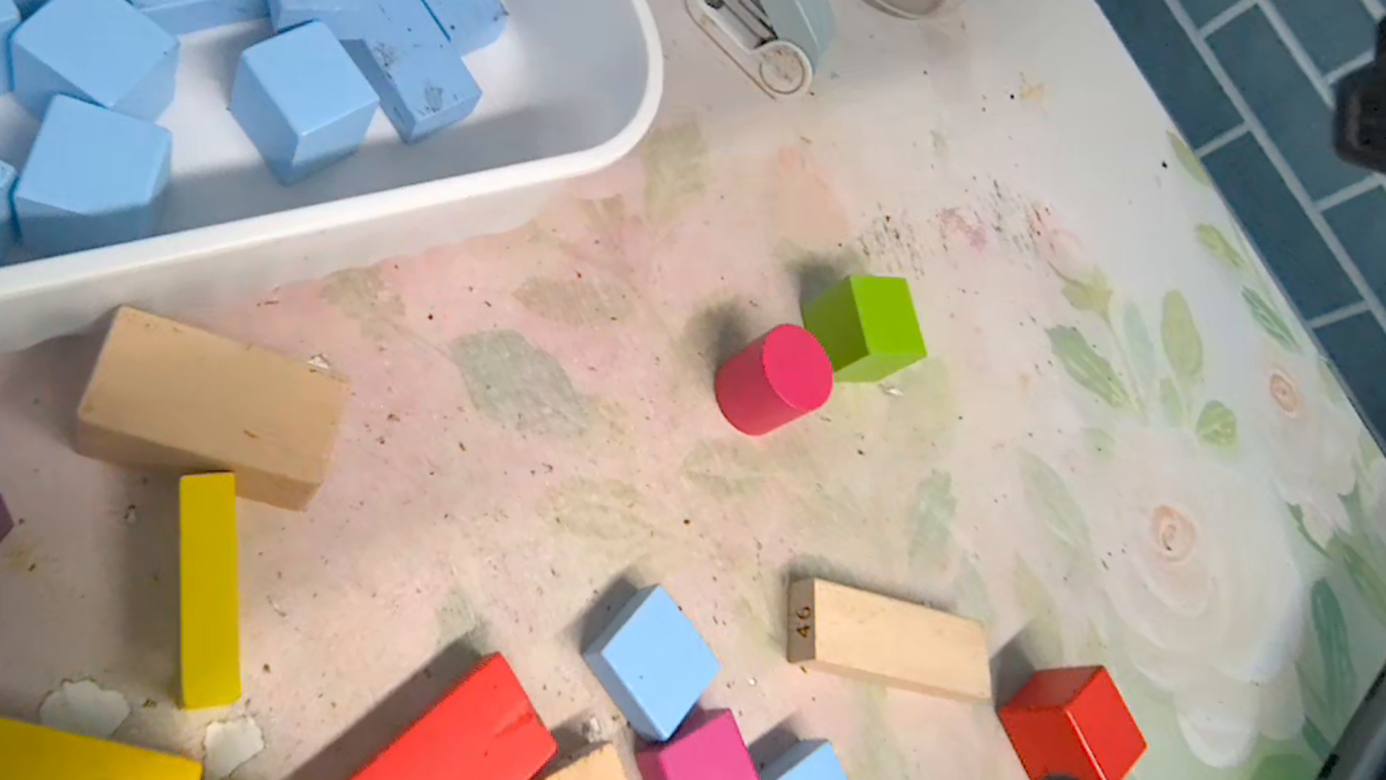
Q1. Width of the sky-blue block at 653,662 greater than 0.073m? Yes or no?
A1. no

